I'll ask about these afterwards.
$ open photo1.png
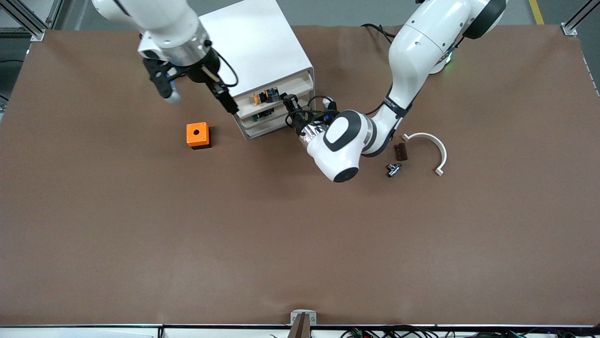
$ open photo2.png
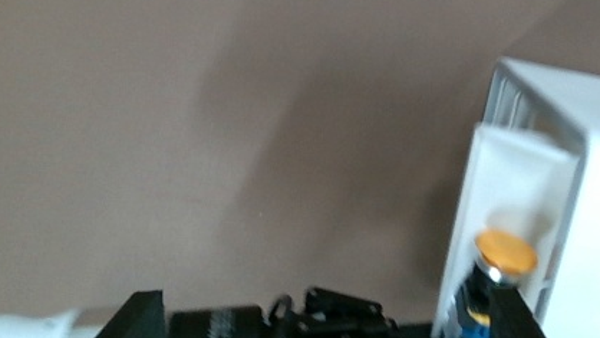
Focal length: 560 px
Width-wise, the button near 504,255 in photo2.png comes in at 0.9 inches.
